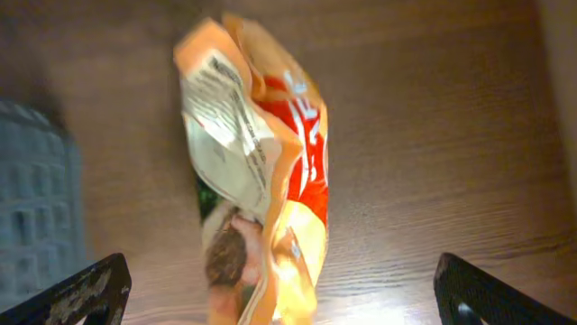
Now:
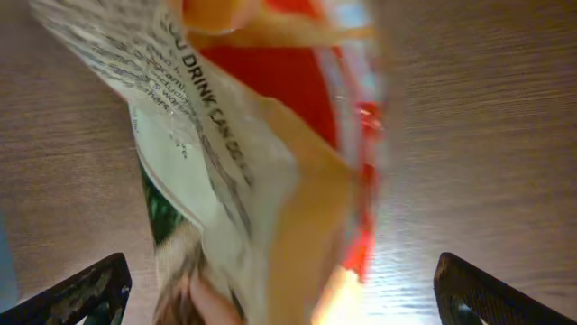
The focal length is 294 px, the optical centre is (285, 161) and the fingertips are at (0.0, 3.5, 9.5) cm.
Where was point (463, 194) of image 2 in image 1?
[405, 194]
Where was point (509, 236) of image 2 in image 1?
[442, 223]
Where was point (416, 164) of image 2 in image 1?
[369, 175]
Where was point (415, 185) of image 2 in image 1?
[369, 190]
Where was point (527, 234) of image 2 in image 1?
[455, 221]
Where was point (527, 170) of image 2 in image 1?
[447, 175]
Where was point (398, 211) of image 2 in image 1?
[361, 209]
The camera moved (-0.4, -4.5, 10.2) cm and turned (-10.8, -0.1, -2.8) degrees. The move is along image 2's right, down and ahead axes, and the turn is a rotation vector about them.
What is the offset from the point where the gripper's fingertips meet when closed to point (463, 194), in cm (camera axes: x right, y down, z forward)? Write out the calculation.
Match in image 1: (405, 194)
Lens distortion: small
With the camera's turn undone = (405, 194) rotated by (10.8, 0.1, 2.8) degrees = (405, 144)
Disparity in x = 405 − 463 = -58 px
Pixels from centre = 405 − 285 = 120 px
Depth = (focal length × move right − pixels from centre × move ahead) ÷ disparity = (294 × (-0.4) − 120 × 10.2) ÷ (-58) = (-117.6 − 1224) ÷ (-58) = -1341.6 ÷ (-58) = 23.1 cm
Right of the camera ≈ 14.2 cm
Down from the camera ≈ 2.6 cm
From the fingertips = (right, down, depth) − fingertips = (14.2, 2.6, 23.1) − (0.0, 3.5, 9.5) = (14.2, -0.9, 13.6) cm
Would closing now pinch that exact spot? no
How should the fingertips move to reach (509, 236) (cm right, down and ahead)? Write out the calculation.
Match in image 1: (442, 223)
Lens distortion: small
With the camera's turn undone = (442, 223) rotated by (10.8, 0.1, 2.8) degrees = (437, 174)
Disparity in x = 437 − 509 = -72 px
Pixels from centre = 437 − 285 = 152 px
Depth = (focal length × move right − pixels from centre × move ahead) ÷ disparity = (294 × (-0.4) − 152 × 10.2) ÷ (-72) = (-117.6 − 1550.4) ÷ (-72) = -1668 ÷ (-72) = 23.2 cm
Right of the camera ≈ 17.9 cm
Down from the camera ≈ 6.0 cm
From the fingertips = (right, down, depth) − fingertips = (17.9, 6.0, 23.2) − (0.0, 3.5, 9.5) = (17.9, 2.5, 13.7) cm
Would closing now pinch that exact spot? no
